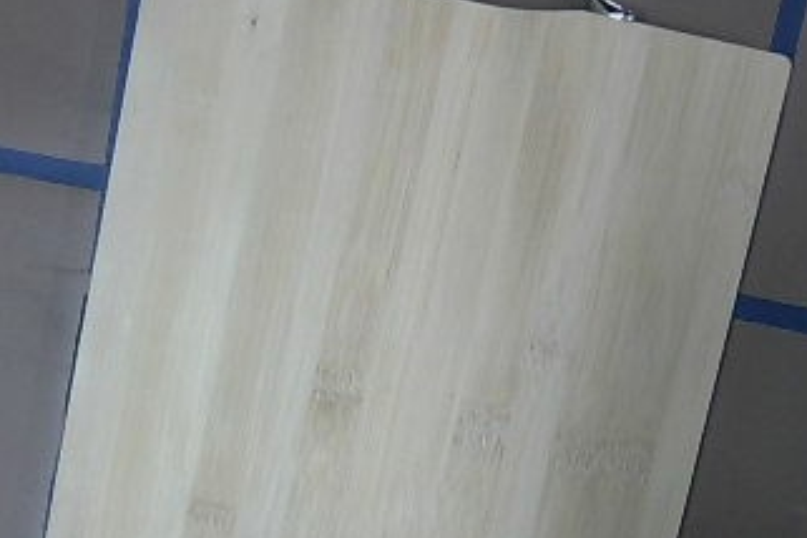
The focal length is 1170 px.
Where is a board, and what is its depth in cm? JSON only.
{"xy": [421, 250], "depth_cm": 44.3}
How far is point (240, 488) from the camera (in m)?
0.455
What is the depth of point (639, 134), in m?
0.437
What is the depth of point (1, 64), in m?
0.450
